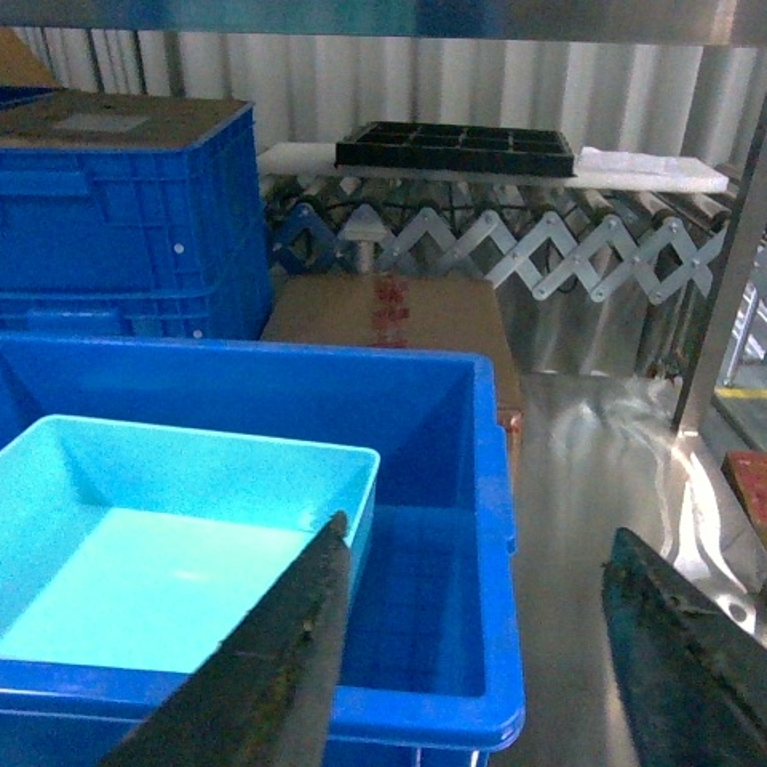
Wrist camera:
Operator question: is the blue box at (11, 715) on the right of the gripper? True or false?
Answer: false
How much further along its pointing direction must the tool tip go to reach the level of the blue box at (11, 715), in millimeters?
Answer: 110 mm
